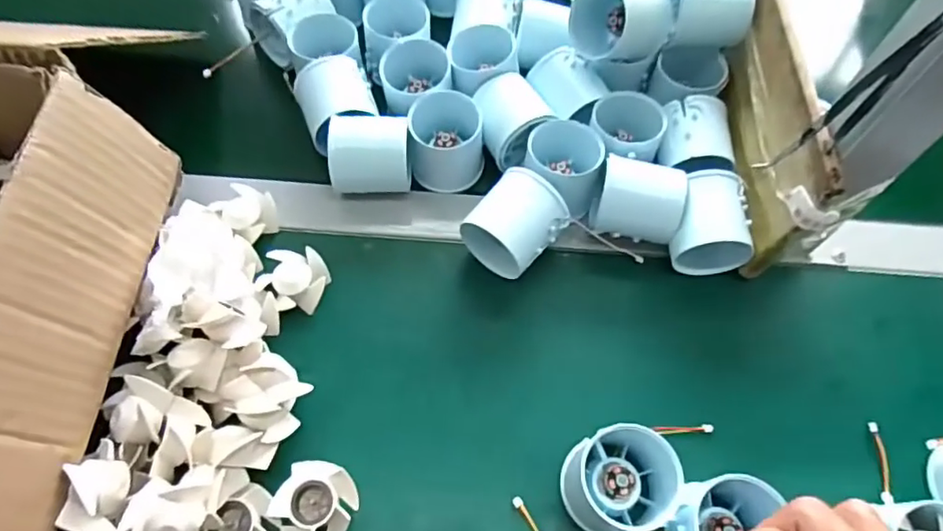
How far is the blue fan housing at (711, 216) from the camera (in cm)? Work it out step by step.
Endpoints: (711, 169), (711, 275)
Real size ~ 7.1 cm
Size in pixels = 275 - 169 = 106 px
Focal length ~ 580 px
Depth = focal length * real size / size in pixels = 580 * 7.1 / 106 = 38.8 cm
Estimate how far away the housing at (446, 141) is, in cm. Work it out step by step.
Endpoints: (445, 89), (445, 193)
Real size ~ 7.4 cm
Size in pixels = 193 - 89 = 104 px
Depth = focal length * real size / size in pixels = 580 * 7.4 / 104 = 41.3 cm
